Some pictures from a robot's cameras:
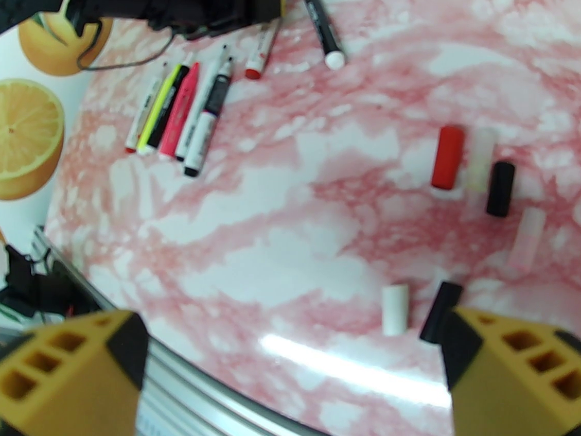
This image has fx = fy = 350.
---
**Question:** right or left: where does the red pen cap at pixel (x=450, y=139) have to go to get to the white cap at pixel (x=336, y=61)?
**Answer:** Left.

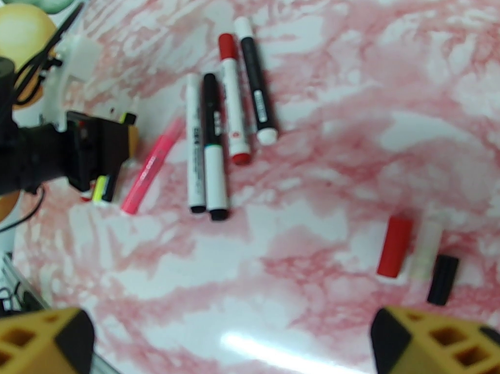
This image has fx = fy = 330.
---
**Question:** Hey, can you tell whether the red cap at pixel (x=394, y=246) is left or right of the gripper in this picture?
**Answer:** Right.

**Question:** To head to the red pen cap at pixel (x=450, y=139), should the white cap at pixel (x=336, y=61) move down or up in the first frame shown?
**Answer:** Down.

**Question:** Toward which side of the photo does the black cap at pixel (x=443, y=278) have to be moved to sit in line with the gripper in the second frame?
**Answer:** Left.

